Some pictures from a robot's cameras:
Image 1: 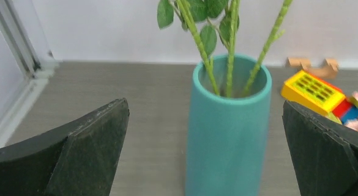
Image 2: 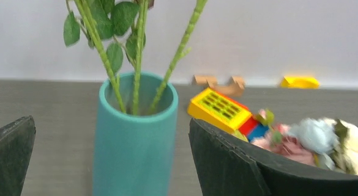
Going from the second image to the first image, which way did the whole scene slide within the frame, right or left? Right
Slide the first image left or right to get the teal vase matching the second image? Left
